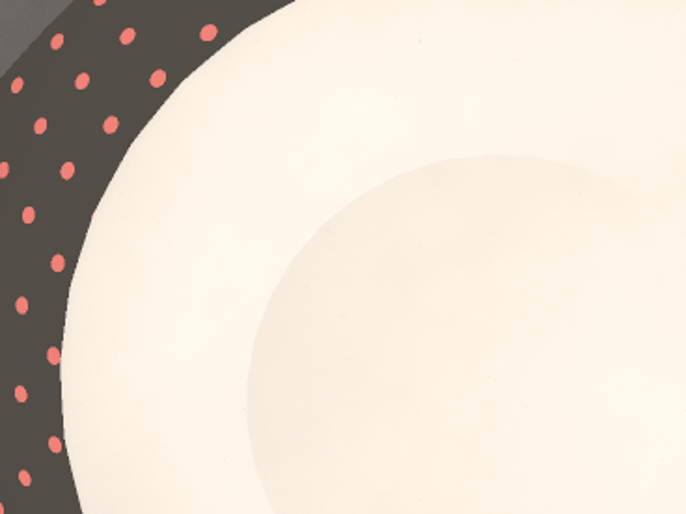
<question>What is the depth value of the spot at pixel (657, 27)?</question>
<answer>around 14.8 centimetres</answer>
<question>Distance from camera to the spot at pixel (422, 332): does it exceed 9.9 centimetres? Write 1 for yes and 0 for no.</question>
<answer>1</answer>
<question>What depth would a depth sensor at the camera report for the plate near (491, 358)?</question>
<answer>around 16.7 centimetres</answer>
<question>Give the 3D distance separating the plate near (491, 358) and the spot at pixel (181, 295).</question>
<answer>around 8.8 centimetres</answer>
